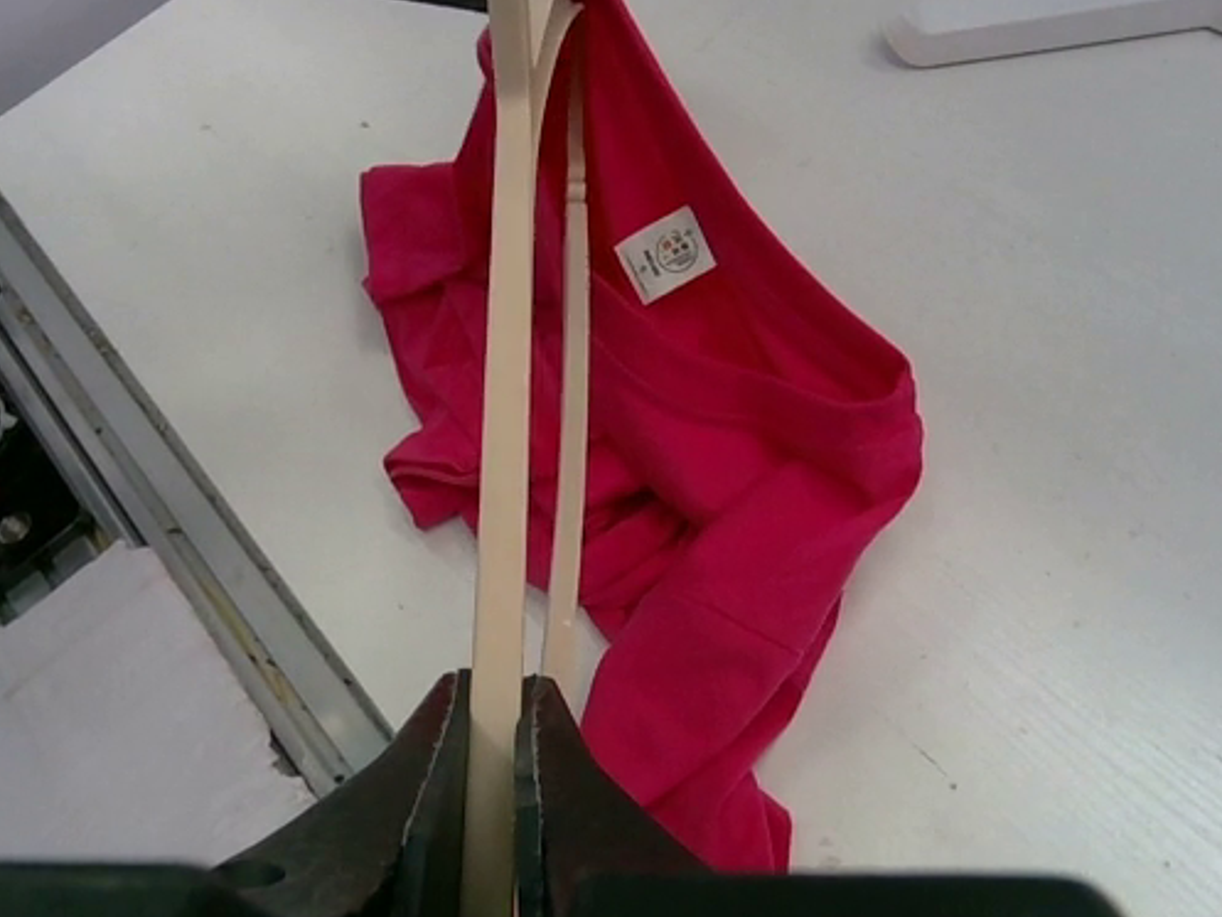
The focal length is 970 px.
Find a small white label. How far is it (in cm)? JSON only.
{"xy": [665, 256], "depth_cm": 36.1}
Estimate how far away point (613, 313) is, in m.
0.379
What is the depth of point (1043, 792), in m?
0.355
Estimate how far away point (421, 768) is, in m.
0.100
